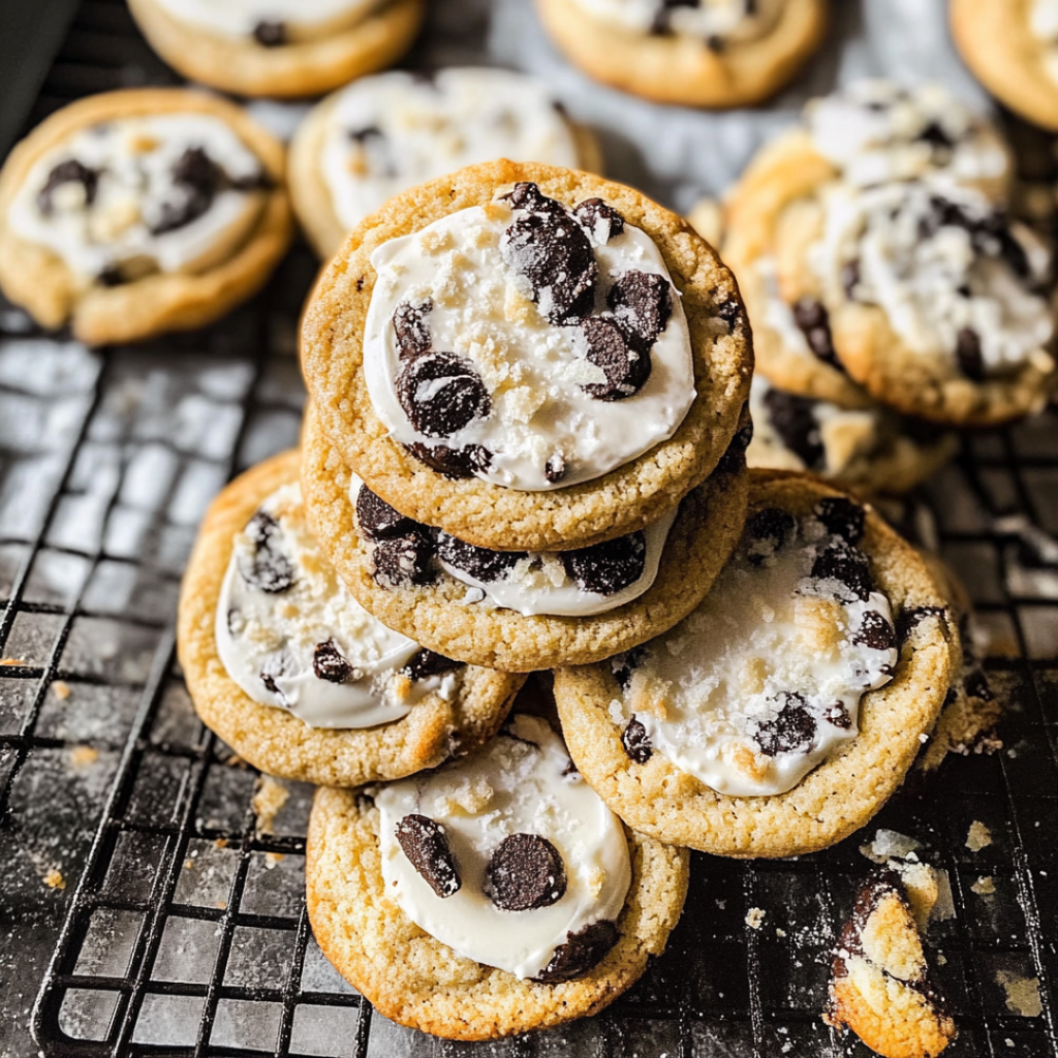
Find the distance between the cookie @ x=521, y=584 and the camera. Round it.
29 centimeters
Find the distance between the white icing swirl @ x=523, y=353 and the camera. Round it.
28 centimeters
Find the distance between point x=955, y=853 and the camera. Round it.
31 centimeters
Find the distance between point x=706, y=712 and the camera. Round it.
30 centimeters
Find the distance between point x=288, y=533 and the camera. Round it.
33 centimeters
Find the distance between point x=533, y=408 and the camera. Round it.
27 centimeters
